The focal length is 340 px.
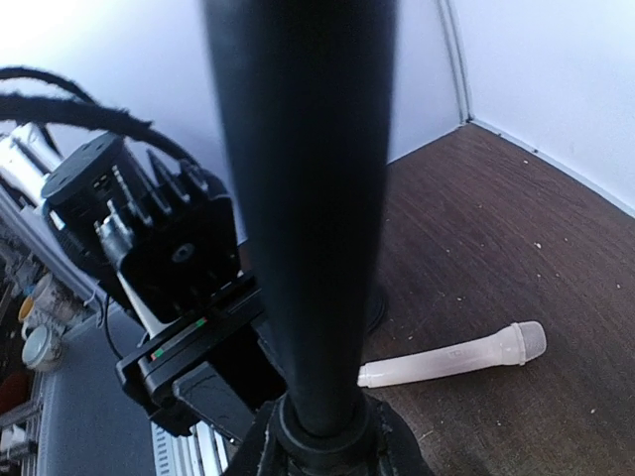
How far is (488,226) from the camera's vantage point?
487 millimetres

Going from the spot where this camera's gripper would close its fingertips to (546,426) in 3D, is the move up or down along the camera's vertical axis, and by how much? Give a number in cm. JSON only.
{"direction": "down", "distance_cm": 15.2}

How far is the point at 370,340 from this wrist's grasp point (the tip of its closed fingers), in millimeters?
354

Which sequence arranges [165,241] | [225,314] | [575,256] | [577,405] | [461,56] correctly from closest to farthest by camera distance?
[165,241] → [225,314] → [577,405] → [575,256] → [461,56]

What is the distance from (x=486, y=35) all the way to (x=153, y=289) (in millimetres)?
724

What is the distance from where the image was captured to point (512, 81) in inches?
21.67

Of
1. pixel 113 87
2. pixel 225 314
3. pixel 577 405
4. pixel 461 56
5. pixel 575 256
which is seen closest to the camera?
pixel 225 314

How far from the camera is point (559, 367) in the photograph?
0.304 metres

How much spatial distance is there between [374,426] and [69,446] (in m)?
0.708

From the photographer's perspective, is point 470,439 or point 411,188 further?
point 411,188

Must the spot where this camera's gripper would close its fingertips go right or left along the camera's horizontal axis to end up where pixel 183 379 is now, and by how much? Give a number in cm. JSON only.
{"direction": "left", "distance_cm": 5.4}

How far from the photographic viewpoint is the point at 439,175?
0.617 metres

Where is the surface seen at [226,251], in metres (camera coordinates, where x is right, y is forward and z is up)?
(-0.030, 0.104, -0.005)

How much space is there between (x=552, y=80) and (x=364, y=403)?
63.4 centimetres

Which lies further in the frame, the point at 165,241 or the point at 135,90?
the point at 135,90

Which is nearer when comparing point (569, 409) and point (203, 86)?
point (569, 409)

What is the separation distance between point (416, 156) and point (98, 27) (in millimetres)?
667

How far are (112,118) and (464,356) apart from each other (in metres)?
0.379

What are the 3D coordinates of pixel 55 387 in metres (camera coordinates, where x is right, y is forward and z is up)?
(-0.620, 0.553, -0.351)

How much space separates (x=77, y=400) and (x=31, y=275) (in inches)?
27.35

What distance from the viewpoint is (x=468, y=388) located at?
33.6 centimetres

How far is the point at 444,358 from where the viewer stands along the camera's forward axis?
0.347 meters

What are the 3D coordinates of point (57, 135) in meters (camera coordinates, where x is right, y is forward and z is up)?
(-0.487, 0.465, 0.184)

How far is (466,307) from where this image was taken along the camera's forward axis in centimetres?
41.0

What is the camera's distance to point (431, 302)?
17.16 inches

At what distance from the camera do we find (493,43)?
53.7 centimetres

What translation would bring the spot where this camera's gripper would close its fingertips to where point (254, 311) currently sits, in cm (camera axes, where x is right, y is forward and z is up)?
(-3.0, 4.2, 2.3)
